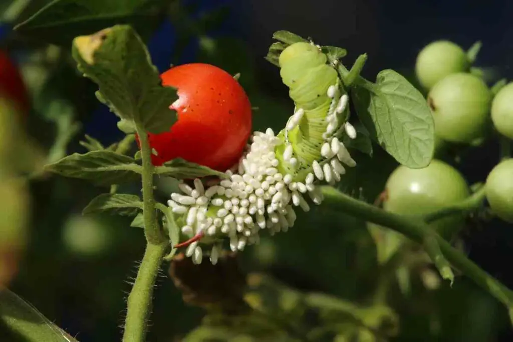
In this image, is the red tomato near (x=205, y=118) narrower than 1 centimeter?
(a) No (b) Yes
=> (a) No
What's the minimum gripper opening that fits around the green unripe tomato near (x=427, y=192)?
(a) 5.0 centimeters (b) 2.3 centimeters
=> (b) 2.3 centimeters
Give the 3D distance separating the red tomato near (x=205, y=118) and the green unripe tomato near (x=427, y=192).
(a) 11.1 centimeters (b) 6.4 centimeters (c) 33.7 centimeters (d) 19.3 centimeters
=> (a) 11.1 centimeters
